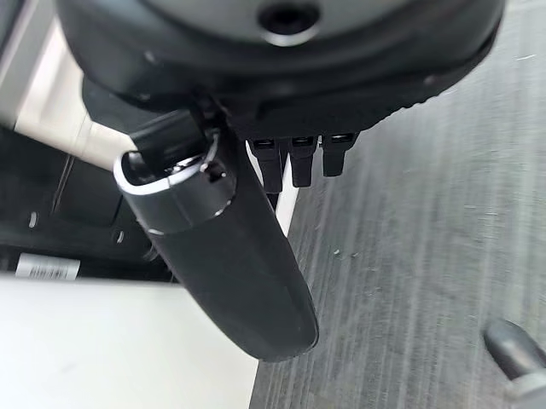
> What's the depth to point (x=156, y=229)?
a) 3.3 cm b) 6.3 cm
b)
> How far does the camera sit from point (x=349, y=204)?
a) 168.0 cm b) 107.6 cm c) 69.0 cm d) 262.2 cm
c)
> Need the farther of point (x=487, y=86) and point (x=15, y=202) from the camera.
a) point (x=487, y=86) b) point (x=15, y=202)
a)
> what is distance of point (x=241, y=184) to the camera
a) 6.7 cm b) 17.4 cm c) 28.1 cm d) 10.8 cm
a)
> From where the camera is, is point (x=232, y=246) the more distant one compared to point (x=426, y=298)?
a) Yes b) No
b)
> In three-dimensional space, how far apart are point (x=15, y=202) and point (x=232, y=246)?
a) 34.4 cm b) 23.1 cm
a)
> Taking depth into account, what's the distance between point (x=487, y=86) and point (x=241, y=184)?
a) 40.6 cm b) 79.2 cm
b)
